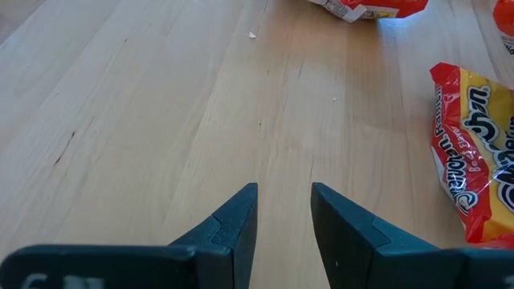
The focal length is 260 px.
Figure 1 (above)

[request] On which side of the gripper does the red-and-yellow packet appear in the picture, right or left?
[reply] right
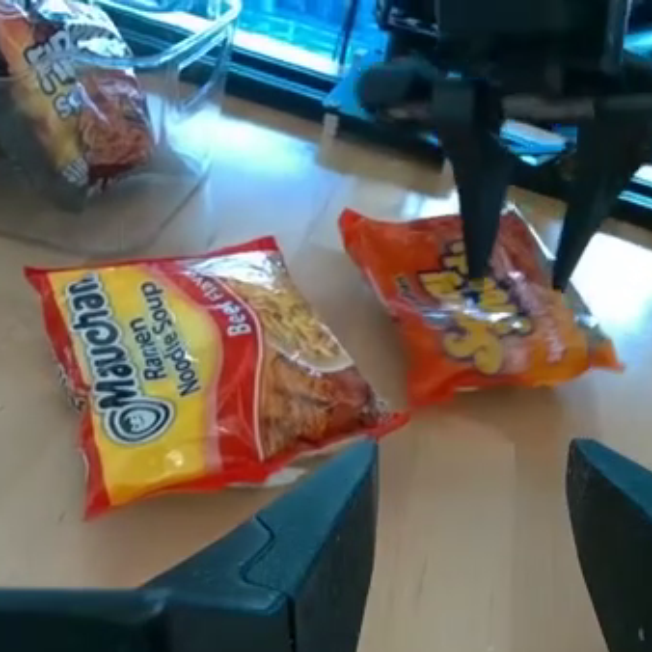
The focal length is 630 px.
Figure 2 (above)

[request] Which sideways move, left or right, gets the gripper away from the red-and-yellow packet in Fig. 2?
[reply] right
